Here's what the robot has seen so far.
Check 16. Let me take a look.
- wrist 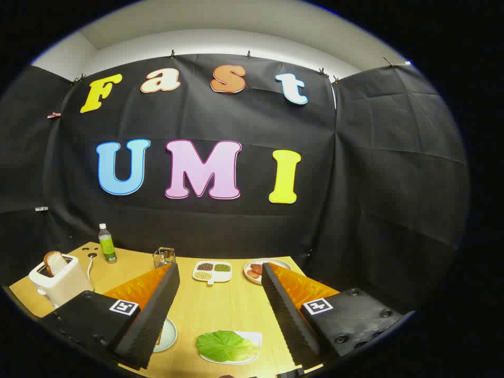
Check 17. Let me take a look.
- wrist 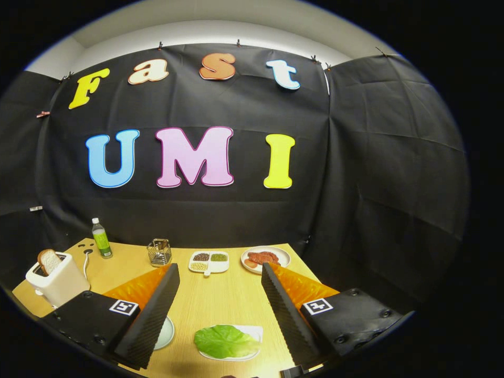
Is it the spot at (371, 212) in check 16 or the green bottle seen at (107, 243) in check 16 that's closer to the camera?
The green bottle seen at (107, 243) in check 16.
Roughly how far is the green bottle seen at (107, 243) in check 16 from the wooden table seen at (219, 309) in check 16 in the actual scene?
553 mm.
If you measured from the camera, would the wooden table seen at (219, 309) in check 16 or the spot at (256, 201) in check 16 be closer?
The wooden table seen at (219, 309) in check 16.
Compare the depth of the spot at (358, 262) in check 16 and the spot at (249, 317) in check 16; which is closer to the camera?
The spot at (249, 317) in check 16.
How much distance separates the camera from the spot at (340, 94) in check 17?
840 mm.
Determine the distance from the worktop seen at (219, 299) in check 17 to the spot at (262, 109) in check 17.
928 mm.
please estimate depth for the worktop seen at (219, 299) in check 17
405 mm.
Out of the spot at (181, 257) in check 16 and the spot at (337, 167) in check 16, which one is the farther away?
The spot at (337, 167) in check 16.
